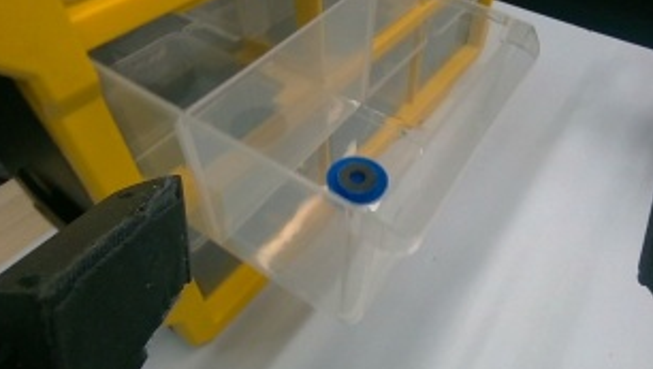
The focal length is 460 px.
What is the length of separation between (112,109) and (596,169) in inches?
14.91

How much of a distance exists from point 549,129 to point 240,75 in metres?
0.355

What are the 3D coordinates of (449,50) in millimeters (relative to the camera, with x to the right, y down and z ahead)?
(56, -61, 203)

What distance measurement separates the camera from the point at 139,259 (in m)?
0.075

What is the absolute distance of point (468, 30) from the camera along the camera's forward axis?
190mm

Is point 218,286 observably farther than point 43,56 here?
Yes

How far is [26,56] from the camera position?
132mm

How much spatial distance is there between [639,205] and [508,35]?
26.5 cm

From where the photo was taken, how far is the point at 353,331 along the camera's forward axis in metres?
0.301

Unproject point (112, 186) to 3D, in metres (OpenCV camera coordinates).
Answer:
(-0.077, 0.001, 0.176)

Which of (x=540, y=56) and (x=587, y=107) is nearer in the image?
(x=587, y=107)

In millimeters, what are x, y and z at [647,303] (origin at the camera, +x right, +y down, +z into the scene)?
(222, 83, 301)

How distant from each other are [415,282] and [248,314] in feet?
0.372

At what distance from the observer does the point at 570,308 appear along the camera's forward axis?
11.91 inches

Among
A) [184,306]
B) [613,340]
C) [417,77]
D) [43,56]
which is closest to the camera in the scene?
[43,56]

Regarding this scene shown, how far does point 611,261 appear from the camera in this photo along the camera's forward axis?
32.4 cm

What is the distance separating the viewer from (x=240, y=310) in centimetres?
30.9

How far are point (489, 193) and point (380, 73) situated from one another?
0.182 meters

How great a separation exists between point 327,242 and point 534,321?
8.73 inches

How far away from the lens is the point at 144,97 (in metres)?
0.147

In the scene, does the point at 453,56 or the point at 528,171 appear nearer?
the point at 453,56

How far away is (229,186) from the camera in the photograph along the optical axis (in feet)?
0.503

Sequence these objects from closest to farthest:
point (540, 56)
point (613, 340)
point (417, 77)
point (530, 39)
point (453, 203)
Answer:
point (530, 39) → point (417, 77) → point (613, 340) → point (453, 203) → point (540, 56)
